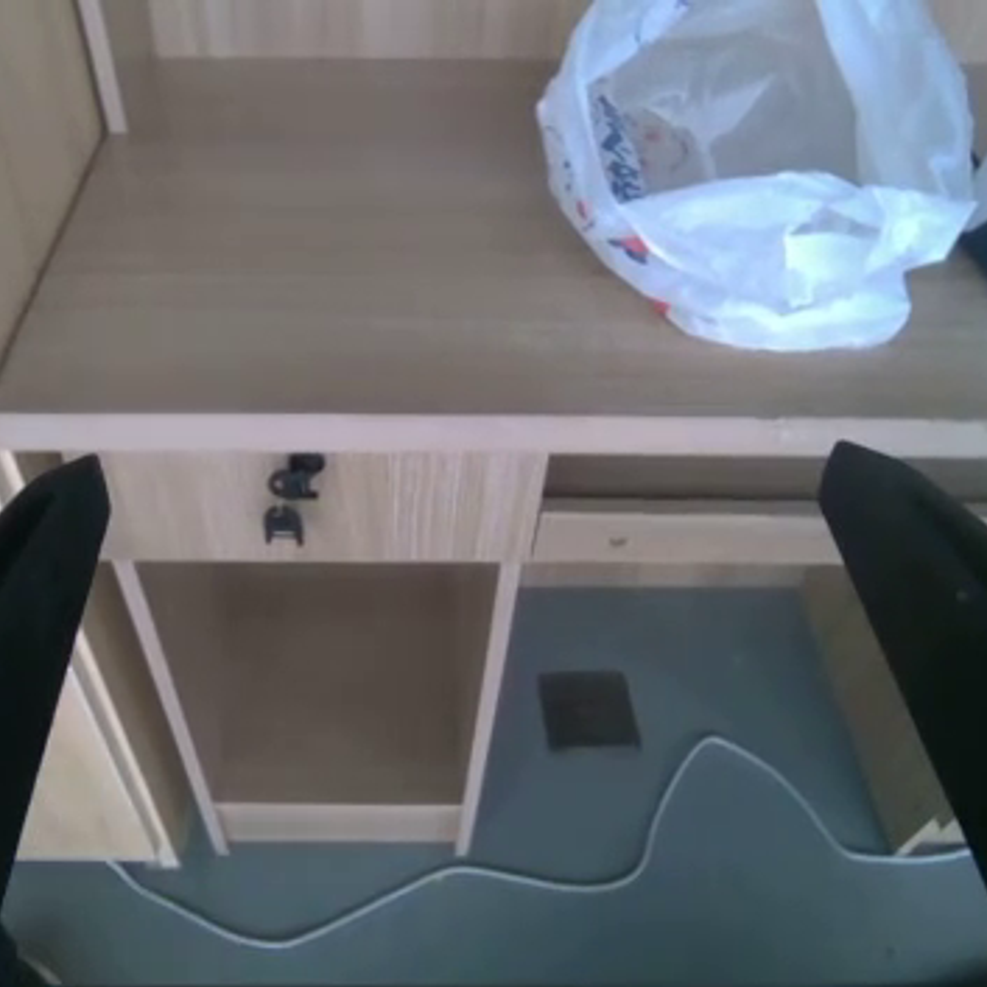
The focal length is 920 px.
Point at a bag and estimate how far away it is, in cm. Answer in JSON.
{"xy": [756, 121], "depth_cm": 67.9}
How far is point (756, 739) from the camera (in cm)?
111.8
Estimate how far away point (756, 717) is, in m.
1.135
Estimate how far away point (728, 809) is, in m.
1.070
